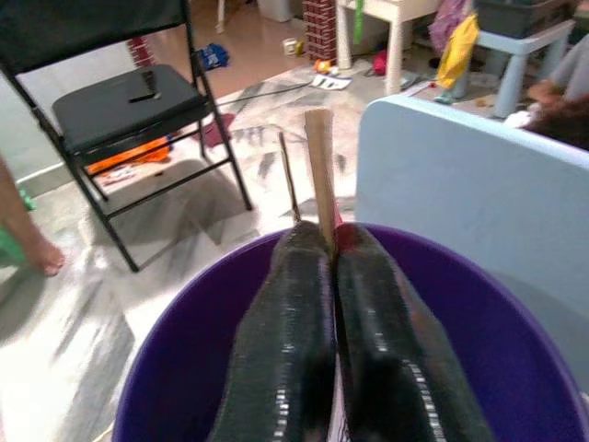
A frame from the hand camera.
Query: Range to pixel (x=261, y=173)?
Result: 135 cm
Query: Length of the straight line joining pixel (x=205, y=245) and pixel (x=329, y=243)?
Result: 108 cm
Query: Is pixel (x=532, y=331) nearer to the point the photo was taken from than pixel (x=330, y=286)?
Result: No
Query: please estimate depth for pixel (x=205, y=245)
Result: 113 cm
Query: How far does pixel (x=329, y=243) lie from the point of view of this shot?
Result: 9 cm
